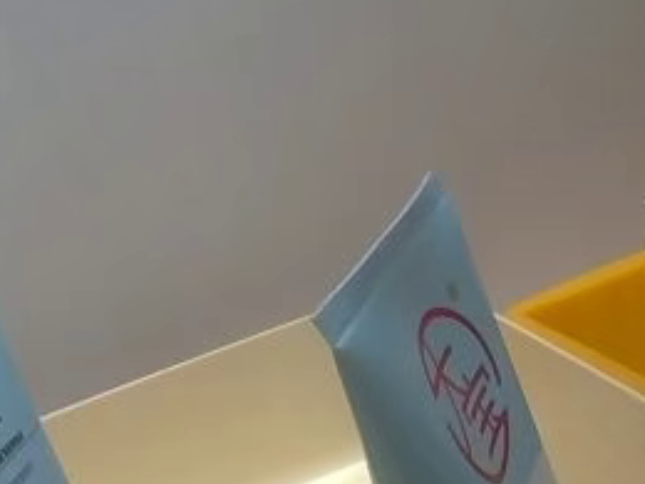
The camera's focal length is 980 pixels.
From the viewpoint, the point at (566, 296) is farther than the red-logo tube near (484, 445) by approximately 217 mm.
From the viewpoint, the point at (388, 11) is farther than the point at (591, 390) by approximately 149 mm.
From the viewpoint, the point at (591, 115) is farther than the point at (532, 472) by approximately 307 mm.
